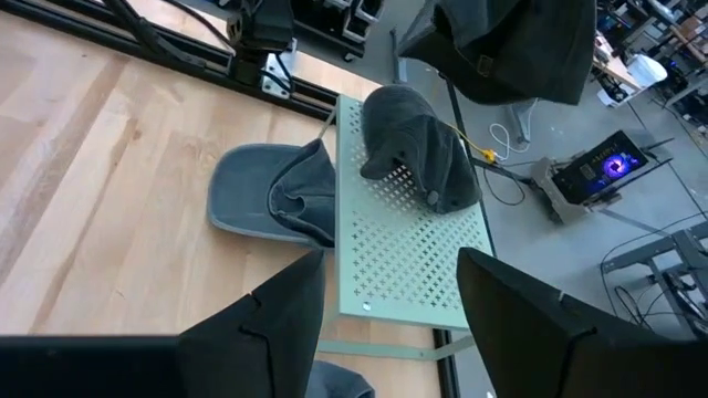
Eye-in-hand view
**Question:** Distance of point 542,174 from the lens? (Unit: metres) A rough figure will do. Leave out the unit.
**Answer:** 2.5

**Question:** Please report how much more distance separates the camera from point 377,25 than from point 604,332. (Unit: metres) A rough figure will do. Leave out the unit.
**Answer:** 2.7

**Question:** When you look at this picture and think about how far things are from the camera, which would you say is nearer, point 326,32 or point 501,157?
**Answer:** point 326,32

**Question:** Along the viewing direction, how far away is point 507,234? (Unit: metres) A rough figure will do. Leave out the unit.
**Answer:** 2.2

